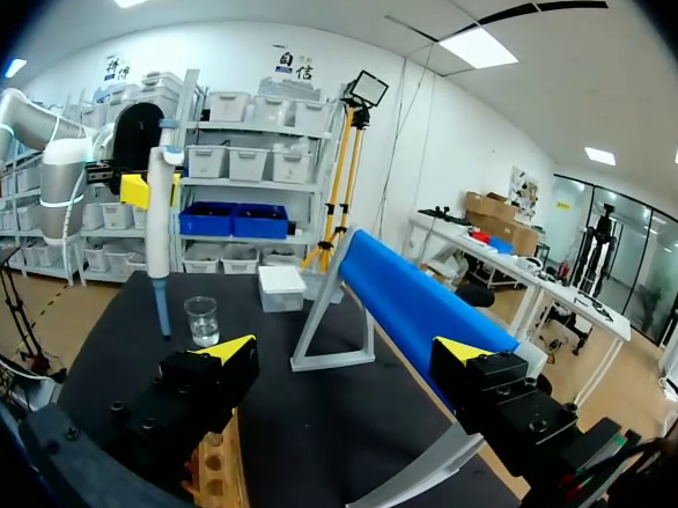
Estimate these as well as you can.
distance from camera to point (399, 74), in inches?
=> Roughly 84.0in.
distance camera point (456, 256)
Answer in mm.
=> Estimated at 2898mm.
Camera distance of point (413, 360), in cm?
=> Estimated at 18.5cm.
